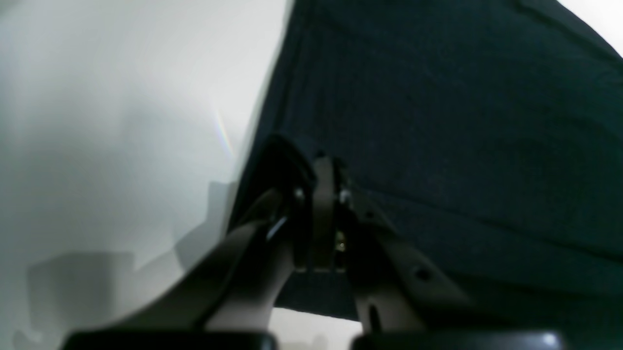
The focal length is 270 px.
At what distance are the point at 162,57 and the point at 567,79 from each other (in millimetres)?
344

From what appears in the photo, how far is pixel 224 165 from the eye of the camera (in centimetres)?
15.6

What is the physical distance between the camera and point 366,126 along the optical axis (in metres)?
0.201

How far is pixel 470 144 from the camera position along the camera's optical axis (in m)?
0.216

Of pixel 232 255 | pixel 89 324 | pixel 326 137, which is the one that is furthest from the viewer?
pixel 326 137

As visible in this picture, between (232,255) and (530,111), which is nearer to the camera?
(232,255)

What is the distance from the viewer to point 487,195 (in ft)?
0.692

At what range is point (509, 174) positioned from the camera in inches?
8.57

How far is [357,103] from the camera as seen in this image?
0.667 feet

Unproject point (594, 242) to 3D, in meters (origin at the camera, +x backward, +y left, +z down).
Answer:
(-0.220, -0.235, 0.055)

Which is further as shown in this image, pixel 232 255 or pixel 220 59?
pixel 220 59

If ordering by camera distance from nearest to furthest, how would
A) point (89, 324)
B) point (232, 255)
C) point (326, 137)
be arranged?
point (232, 255) → point (89, 324) → point (326, 137)

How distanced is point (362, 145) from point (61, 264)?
190mm

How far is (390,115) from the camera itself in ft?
0.677

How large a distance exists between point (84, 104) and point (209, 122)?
0.226ft

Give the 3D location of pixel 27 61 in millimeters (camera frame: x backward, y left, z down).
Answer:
(-148, 167, -67)

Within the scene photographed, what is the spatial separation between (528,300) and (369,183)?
154mm

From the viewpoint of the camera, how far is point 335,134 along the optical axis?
19.6cm

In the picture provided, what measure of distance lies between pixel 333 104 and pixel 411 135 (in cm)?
6.6

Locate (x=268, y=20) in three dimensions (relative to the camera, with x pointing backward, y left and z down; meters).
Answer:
(-0.179, 0.032, -0.107)

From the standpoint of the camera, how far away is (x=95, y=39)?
6.15 inches

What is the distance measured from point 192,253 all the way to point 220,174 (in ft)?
0.149

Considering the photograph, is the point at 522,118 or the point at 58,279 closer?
the point at 58,279
